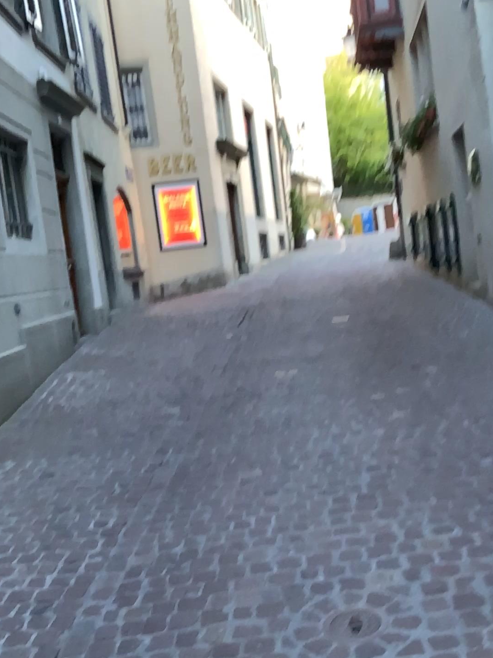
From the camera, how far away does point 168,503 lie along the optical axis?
343 cm

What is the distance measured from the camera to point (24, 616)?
2.59 meters

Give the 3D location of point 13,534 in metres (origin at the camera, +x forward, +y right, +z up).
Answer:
(3.30, -1.06, -0.94)

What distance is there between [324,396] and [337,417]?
470 millimetres

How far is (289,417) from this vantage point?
4.44m

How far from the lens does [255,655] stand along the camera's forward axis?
7.06ft

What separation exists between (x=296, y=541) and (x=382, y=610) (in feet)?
2.00

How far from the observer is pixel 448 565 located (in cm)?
244

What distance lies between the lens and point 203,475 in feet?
12.2

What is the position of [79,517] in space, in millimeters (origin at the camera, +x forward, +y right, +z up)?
(3421, -787, -886)

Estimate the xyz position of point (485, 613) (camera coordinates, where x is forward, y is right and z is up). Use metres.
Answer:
(2.14, 0.70, -0.84)

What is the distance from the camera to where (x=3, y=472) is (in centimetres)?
413

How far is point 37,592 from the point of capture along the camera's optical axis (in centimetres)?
275

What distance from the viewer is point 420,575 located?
241cm
